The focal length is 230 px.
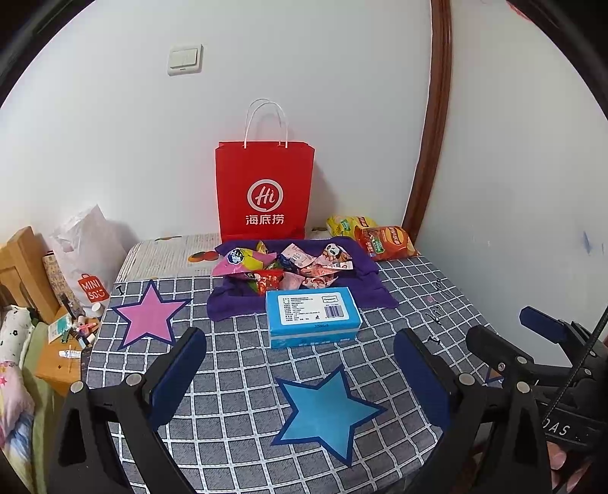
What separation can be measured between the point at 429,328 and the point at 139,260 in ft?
2.400

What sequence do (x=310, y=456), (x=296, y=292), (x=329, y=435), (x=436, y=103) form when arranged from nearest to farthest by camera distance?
(x=310, y=456)
(x=329, y=435)
(x=296, y=292)
(x=436, y=103)

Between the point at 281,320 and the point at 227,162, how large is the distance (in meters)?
0.349

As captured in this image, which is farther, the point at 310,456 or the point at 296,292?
the point at 296,292

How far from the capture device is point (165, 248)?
0.581 metres

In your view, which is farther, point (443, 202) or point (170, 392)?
point (443, 202)

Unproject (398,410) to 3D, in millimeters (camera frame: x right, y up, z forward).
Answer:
(157, -233, 293)

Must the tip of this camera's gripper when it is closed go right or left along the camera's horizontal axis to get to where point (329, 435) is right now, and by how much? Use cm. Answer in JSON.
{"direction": "right", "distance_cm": 4.2}

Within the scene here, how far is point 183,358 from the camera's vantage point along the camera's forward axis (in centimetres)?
8.5

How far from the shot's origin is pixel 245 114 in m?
0.505

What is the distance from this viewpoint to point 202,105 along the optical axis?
17.88 inches

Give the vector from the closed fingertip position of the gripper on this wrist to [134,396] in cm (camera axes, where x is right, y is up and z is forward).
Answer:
(-5.6, -1.1, -7.5)

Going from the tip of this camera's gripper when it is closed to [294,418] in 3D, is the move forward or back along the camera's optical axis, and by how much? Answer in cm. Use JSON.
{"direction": "forward", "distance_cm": 15.0}

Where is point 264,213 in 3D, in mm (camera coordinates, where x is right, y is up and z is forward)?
(-85, 124, 561)

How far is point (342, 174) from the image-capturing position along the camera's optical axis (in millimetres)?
690

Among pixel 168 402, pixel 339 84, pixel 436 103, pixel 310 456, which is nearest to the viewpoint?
pixel 168 402

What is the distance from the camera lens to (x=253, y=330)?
0.409 meters

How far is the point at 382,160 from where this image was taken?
69.4 cm

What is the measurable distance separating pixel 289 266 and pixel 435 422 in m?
0.485

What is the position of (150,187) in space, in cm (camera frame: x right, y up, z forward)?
(-41.8, 21.3, 53.3)

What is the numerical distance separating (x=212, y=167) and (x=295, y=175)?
0.238 metres

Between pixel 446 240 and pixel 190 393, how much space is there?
86.6 centimetres

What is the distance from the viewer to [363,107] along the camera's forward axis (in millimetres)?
568

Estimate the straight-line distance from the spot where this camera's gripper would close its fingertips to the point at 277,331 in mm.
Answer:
237

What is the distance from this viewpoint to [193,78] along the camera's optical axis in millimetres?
400

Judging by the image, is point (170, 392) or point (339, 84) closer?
point (170, 392)

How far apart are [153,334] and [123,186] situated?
440 millimetres
